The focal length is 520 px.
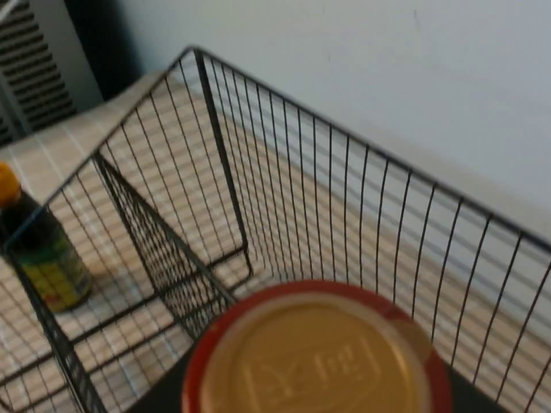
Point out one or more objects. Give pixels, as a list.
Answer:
- brown cap (315, 355)

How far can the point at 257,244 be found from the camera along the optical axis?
0.533 meters

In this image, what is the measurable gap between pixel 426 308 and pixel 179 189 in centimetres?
33.2

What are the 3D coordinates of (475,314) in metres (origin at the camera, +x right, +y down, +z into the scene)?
(0.171, 0.092, 0.440)

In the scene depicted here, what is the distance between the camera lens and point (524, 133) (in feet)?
1.158

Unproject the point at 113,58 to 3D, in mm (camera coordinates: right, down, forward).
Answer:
(-297, -273, 974)

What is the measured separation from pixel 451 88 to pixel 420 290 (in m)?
0.185

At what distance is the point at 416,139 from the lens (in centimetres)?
44.9

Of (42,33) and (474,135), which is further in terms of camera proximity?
(42,33)

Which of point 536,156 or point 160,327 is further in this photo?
point 160,327

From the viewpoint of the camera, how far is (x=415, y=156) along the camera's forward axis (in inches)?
18.27

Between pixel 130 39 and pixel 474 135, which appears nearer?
pixel 474 135

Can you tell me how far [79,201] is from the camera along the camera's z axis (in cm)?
64.0

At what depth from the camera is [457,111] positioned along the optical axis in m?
0.395

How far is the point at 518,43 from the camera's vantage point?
324 millimetres

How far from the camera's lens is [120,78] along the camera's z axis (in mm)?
1002

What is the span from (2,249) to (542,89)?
1.175 ft

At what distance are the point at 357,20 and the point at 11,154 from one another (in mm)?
495
